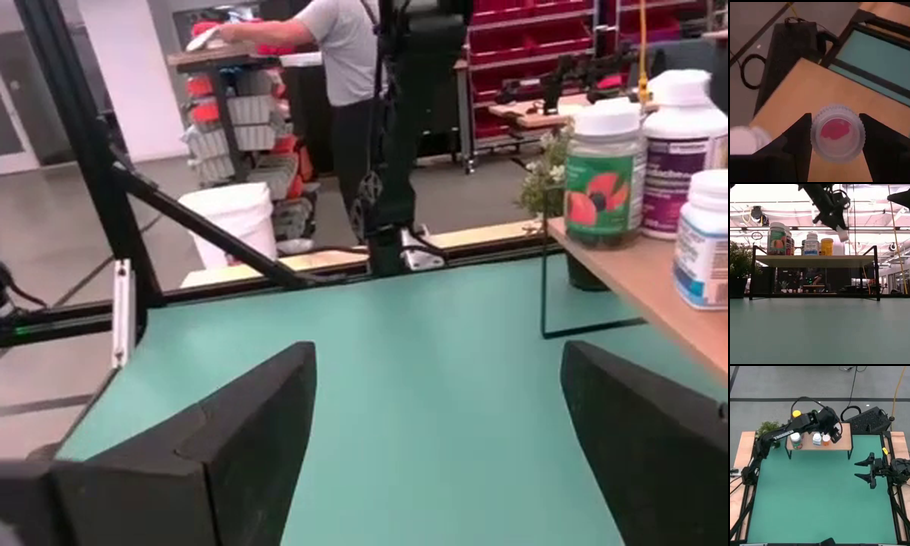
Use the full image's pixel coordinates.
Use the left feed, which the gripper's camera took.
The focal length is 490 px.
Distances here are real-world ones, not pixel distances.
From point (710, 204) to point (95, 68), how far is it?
18.540 feet

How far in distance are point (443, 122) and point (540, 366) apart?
3894 mm

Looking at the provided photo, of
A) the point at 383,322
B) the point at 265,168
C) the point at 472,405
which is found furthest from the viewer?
the point at 265,168

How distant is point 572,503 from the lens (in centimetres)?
36.4

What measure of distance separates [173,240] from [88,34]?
2626 millimetres

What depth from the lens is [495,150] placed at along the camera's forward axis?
420.9cm

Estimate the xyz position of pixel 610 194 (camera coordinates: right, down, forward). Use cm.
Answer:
(20.1, -6.4, 38.9)

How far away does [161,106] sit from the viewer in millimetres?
5001

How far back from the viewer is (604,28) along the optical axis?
3774mm

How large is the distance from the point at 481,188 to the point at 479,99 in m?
0.947

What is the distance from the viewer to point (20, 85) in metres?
4.768

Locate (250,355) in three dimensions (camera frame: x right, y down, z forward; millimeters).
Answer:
(-138, 102, 611)

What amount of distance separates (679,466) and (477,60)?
4277mm

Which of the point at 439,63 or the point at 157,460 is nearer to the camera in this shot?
the point at 157,460

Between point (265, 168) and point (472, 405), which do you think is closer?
point (472, 405)

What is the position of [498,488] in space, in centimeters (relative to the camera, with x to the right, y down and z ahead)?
(10.9, 17.3, 38.8)

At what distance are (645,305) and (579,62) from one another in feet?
8.048

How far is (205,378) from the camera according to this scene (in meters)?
0.584

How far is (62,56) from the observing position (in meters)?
0.601

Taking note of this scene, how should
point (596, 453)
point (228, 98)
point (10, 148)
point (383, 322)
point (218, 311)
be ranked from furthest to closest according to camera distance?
1. point (10, 148)
2. point (228, 98)
3. point (218, 311)
4. point (383, 322)
5. point (596, 453)

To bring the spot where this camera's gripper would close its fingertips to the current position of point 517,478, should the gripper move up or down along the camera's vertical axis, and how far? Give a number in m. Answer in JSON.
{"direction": "down", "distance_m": 0.149}

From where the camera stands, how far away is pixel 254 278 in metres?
0.794

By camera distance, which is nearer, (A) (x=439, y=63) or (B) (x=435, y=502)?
(B) (x=435, y=502)

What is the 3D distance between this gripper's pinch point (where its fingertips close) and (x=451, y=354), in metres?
0.459

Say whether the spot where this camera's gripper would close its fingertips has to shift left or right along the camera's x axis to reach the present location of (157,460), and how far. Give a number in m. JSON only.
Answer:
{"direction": "left", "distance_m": 0.041}

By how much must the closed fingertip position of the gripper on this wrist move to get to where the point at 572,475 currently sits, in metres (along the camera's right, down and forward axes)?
(0.153, 0.145, 0.278)

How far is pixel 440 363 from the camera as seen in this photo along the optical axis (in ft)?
1.781
